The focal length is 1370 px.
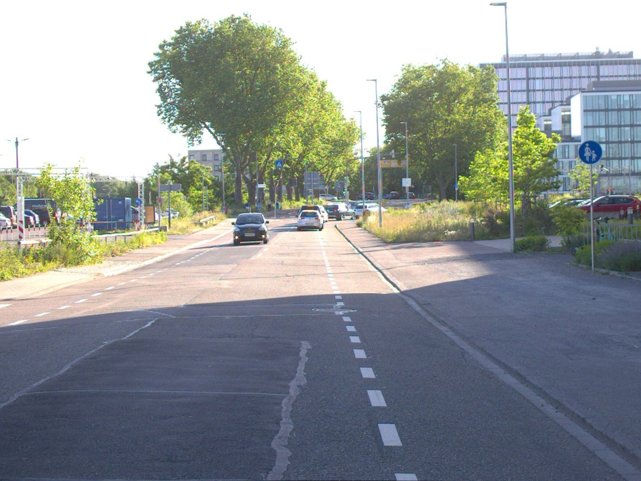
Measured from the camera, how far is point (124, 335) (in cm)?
1793

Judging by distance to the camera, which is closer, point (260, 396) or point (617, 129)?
point (260, 396)

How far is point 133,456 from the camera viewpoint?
8664 mm

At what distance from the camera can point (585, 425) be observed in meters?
10.6

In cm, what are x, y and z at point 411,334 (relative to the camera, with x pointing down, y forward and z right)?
(131, 1934, 128)

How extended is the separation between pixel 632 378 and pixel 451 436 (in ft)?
12.9

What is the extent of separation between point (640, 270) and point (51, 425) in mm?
24163

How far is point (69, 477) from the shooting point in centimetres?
809

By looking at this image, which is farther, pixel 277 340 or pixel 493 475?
pixel 277 340

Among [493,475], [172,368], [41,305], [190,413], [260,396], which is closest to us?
[493,475]

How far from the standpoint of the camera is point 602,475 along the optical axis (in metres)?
8.55

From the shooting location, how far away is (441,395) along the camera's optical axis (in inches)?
488

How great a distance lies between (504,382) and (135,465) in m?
6.16

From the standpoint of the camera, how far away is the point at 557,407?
1188cm

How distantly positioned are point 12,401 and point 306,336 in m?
7.27

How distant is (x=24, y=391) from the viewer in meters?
12.2

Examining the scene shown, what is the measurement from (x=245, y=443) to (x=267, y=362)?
518 cm

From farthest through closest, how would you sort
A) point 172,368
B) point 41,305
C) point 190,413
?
point 41,305, point 172,368, point 190,413

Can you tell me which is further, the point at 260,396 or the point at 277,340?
the point at 277,340

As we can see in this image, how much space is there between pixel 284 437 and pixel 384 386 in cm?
342

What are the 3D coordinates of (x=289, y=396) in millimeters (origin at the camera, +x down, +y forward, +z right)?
(1326, 11773, -264)

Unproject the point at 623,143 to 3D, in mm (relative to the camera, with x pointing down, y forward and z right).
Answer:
(-2376, 33710, 7465)

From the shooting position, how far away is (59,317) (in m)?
23.2
